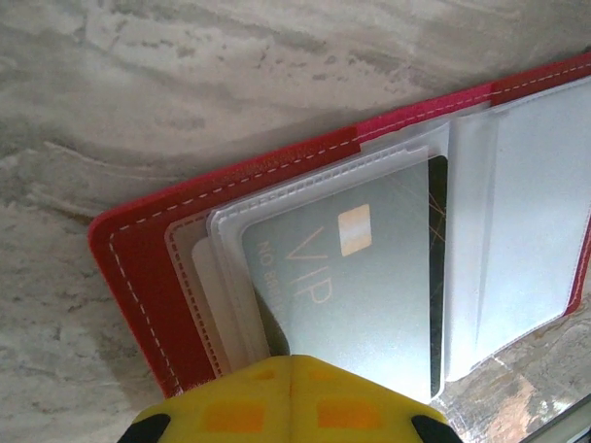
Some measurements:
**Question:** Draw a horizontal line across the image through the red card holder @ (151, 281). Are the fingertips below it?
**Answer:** yes

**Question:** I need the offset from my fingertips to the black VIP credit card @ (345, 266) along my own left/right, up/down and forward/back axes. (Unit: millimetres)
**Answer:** right 13 millimeters; up 25 millimeters; forward 10 millimeters

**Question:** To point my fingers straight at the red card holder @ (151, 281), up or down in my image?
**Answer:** up

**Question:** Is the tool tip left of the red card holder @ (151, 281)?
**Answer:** no

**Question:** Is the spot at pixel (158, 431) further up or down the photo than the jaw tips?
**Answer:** down

